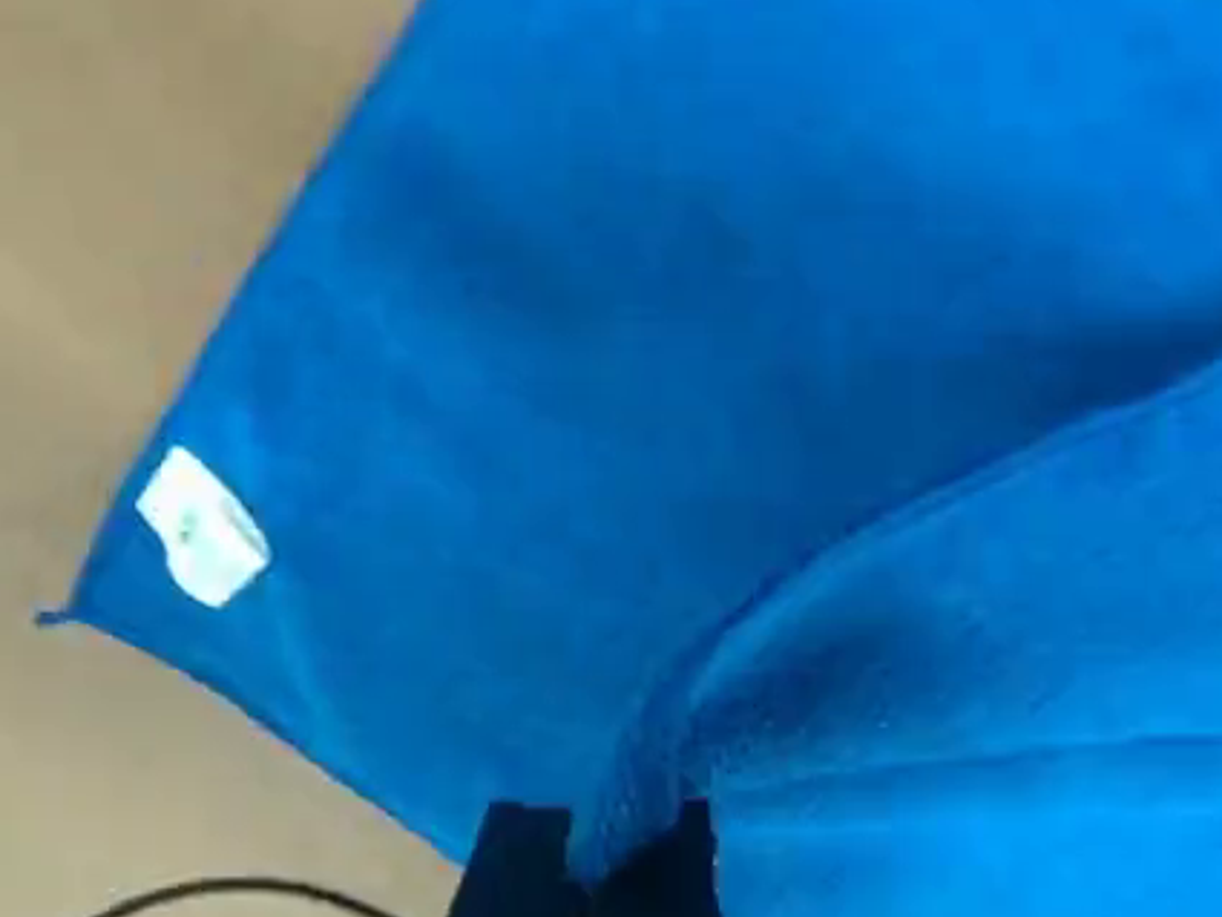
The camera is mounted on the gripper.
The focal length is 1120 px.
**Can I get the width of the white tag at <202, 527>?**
0.033 m

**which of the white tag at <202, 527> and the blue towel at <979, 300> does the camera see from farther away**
The white tag

